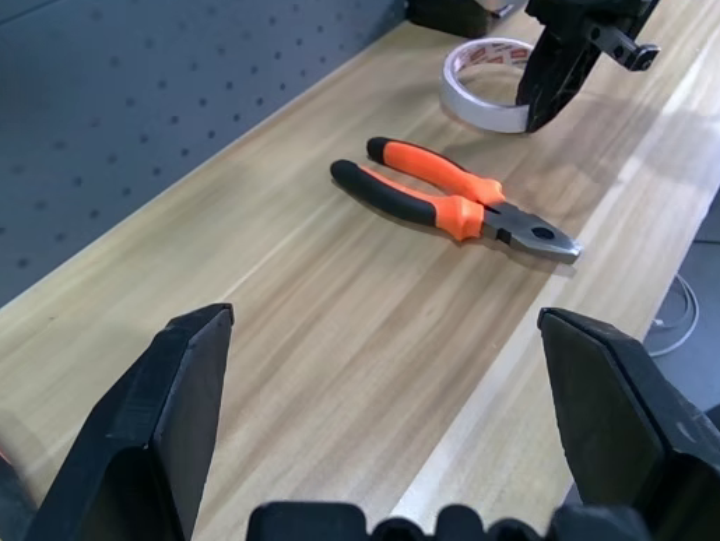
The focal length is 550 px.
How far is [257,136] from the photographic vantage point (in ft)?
1.283

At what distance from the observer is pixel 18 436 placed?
24.0cm

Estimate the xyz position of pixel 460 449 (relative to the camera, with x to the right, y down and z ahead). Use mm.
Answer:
(42, 74, 227)

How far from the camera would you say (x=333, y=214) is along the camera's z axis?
0.334 m

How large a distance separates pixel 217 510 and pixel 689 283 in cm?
104.3

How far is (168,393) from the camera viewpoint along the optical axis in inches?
3.45

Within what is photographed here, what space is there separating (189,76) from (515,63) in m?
0.250

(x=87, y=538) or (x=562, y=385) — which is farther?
(x=562, y=385)

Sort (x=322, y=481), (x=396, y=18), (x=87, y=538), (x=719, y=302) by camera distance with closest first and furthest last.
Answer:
(x=87, y=538) < (x=322, y=481) < (x=396, y=18) < (x=719, y=302)

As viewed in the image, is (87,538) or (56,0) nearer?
(87,538)

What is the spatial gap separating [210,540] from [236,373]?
7.6 cm

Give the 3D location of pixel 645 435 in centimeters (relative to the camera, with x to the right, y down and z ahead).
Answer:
(4.3, 2.5, 8.3)

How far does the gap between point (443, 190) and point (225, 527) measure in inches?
8.94

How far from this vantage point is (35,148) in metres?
0.273

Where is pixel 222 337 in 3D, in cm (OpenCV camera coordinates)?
(-3.0, 1.5, 11.9)

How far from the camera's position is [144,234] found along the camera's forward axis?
32.9 cm

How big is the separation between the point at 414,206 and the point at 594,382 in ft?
0.744

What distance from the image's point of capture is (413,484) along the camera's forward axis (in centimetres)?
21.8

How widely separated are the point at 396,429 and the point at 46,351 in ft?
0.588

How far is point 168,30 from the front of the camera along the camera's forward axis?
307 millimetres

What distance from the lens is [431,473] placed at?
0.221 m

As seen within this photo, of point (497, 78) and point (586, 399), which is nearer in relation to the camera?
point (586, 399)

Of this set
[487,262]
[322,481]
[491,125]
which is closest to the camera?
[322,481]
